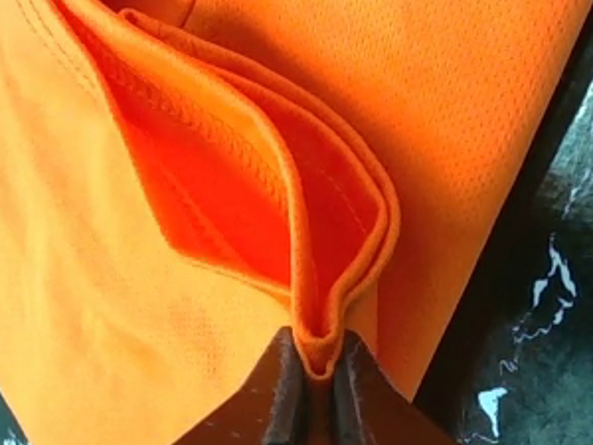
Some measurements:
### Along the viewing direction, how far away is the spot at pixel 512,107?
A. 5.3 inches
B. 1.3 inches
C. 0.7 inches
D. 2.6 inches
A. 5.3 inches

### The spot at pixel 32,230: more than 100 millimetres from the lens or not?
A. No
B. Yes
B. Yes

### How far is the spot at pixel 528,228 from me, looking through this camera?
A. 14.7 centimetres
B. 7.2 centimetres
A. 14.7 centimetres

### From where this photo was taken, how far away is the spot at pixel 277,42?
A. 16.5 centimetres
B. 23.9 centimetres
A. 16.5 centimetres

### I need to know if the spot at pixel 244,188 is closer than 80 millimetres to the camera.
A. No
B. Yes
A. No

